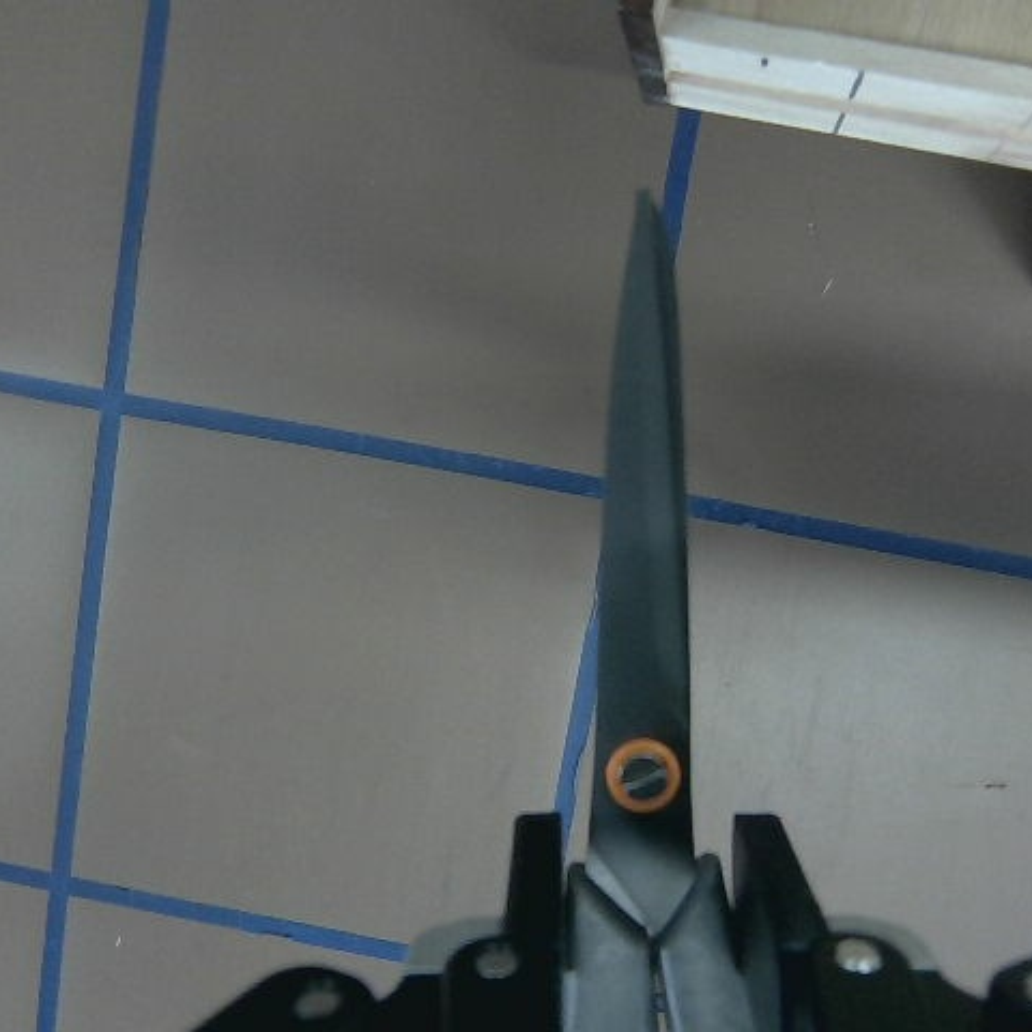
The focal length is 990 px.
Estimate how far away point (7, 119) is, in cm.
44.9
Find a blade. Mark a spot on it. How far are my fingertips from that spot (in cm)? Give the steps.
Where the fingertips would meet: pixel (646, 876), depth ≈ 16.0 cm
Blade: pixel (641, 865), depth ≈ 14.6 cm
Forward = object depth - fingertip depth = 14.6 - 16.0 = -1.4 cm
Right of the fingertips ≈ -0.2 cm
Down from the fingertips ≈ -0.7 cm
Straight-line distance = √(forward² + right² + down²) = √((-1.4)² + (-0.2)² + (-0.7)²) = 1.6 cm
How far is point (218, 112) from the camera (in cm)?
44.3
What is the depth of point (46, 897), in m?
0.496
